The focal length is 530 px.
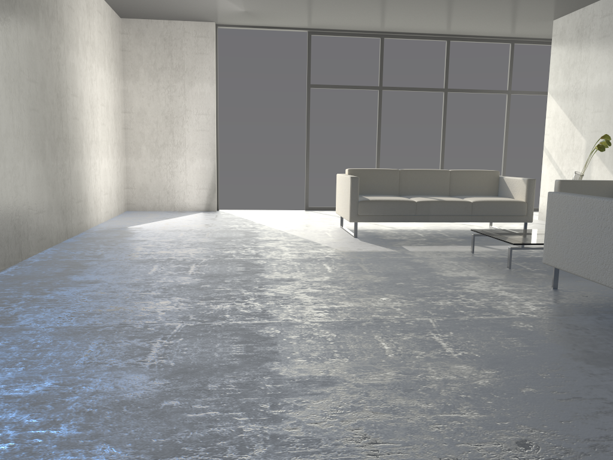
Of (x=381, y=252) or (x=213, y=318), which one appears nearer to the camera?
(x=213, y=318)

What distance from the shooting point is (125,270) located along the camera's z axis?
3.57 m

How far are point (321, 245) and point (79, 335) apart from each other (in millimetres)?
2641

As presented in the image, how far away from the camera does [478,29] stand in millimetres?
7152

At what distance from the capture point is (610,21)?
558 centimetres

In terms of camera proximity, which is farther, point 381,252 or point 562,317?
point 381,252

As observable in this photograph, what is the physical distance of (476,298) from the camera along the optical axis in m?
3.00

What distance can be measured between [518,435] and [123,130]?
6512 millimetres

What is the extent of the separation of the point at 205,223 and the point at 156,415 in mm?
4574

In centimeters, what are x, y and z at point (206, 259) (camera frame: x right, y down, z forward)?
(-75, 22, 398)

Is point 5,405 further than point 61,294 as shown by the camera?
No

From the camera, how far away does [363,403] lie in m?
1.71

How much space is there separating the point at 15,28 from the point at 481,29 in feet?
18.7

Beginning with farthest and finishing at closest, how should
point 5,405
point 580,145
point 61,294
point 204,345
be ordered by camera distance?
point 580,145
point 61,294
point 204,345
point 5,405

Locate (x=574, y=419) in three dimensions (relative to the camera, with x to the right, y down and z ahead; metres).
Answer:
(0.82, 0.58, 1.62)

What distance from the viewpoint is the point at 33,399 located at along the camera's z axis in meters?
1.70

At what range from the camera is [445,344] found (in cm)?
226

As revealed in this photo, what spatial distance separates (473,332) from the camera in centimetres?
242

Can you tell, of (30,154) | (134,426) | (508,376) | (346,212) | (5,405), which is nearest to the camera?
(134,426)

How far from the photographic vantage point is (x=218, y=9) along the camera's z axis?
6378 millimetres

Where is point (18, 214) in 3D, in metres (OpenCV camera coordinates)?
(-2.04, -0.11, 3.76)

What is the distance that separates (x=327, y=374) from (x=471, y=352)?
2.12 feet

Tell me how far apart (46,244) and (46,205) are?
31cm
